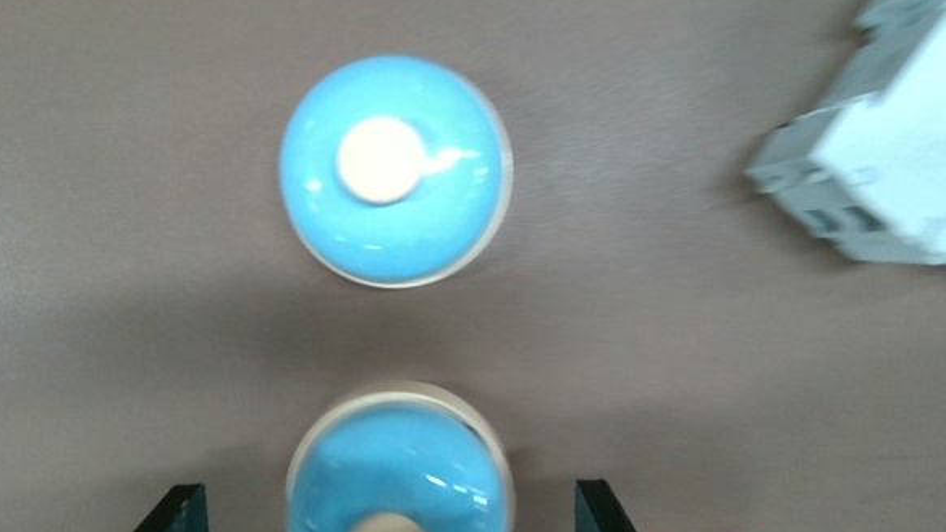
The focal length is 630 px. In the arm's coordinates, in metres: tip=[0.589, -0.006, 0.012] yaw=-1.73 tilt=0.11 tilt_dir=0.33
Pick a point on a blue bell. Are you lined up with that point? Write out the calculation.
Blue bell: pixel (396, 508)
Going straight down, the gripper lands at: (391, 493)
Offset right in the image ≈ 0.003 m
Offset up in the image ≈ 0.001 m
Image right, in the arm's axes = (cos(yaw), sin(yaw)) = (cos(-1.73), sin(-1.73)) = (-0.159, -0.987)
Image up, in the arm's axes = (-sin(yaw), cos(yaw)) = (0.987, -0.159)
Move = offset right * image right + offset up * image up = 0.003 * (-0.159, -0.987) + 0.001 * (0.987, -0.159) = (0.001, -0.003) m
Target = tip + move = (0.589, -0.006) + (0.001, -0.003) = (0.590, -0.009) m
Length of the move = sqrt(0.001^2 + (-0.003)^2) = 0.003 m
Lined up (within 0.02 m)? 0.003 < 0.02, so yes
